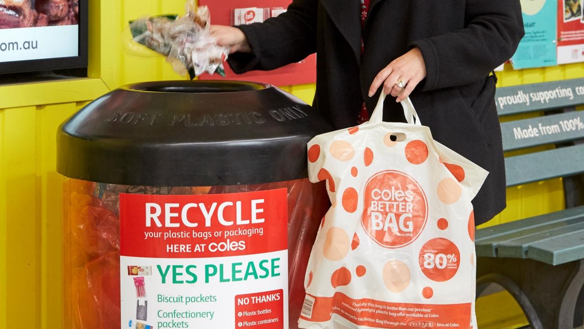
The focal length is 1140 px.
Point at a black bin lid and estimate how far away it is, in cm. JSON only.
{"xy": [190, 136], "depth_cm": 237.9}
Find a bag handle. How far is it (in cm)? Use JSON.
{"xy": [406, 111], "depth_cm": 255.1}
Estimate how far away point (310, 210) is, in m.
2.57
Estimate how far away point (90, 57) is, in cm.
319.1
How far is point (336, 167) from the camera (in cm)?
245.6
